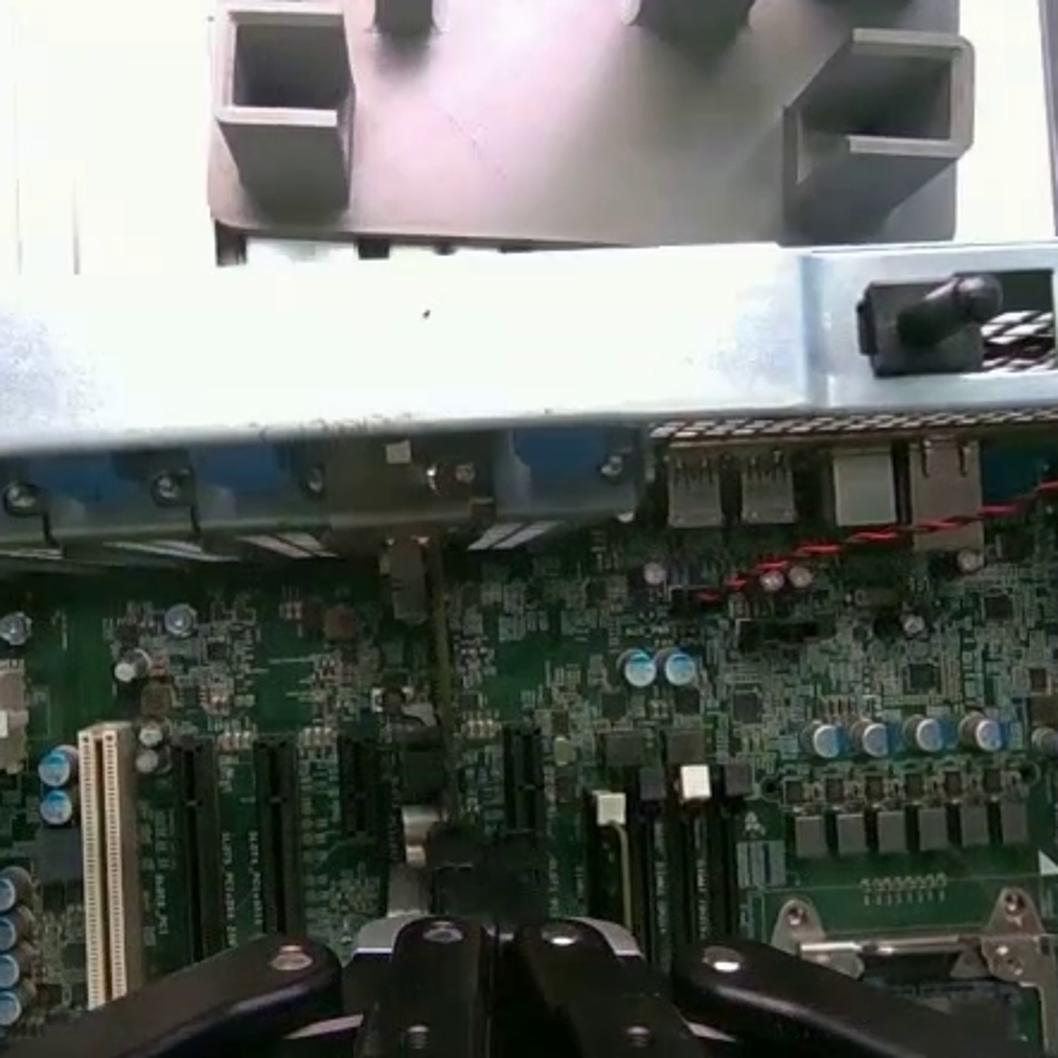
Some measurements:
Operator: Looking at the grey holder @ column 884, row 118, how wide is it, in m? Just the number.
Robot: 0.049
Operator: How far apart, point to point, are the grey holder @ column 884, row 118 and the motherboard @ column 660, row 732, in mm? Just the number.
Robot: 169
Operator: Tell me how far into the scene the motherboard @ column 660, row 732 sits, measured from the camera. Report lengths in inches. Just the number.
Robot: 9.3
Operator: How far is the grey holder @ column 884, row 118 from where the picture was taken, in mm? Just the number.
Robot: 241
